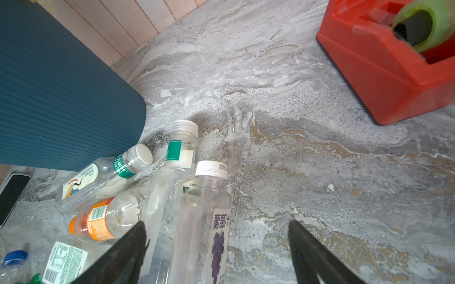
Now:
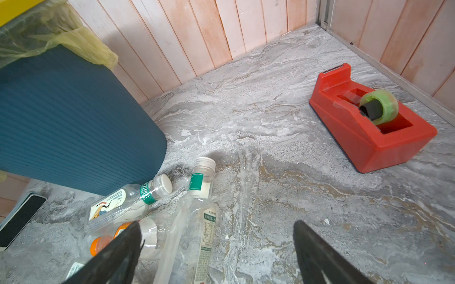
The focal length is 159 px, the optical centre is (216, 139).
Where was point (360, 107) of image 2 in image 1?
[396, 27]
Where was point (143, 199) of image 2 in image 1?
[118, 173]
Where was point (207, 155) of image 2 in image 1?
[190, 117]
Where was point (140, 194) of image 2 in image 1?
[114, 168]
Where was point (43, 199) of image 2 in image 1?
[28, 178]
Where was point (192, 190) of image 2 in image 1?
[169, 160]
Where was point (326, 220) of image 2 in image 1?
[330, 186]
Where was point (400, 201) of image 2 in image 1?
[429, 158]
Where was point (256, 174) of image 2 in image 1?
[246, 135]
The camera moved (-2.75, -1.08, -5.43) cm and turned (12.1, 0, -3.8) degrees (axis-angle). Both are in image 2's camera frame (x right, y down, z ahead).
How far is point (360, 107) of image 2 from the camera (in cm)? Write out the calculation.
In image 1: (396, 27)
Lens distortion: small, but non-square pixels can throw off triangulation
Estimated depth ≈ 20.6 cm
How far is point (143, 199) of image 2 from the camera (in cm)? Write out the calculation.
In image 1: (118, 173)
Lens distortion: small
Corrected for the turn = (118, 173) rotated by (-12.1, 0, 3.8) degrees = (108, 203)
Shift in x = 108 - 143 = -35 px
Pixels from centre = 108 - 216 = -108 px
Depth = (focal length · move right - pixels from centre · move ahead) / shift = (159 · (-2.75) - (-108) · (-5.43)) / (-35) = (-437.25 - 586.44) / (-35) = -1023.69 / (-35) = 29.2 cm
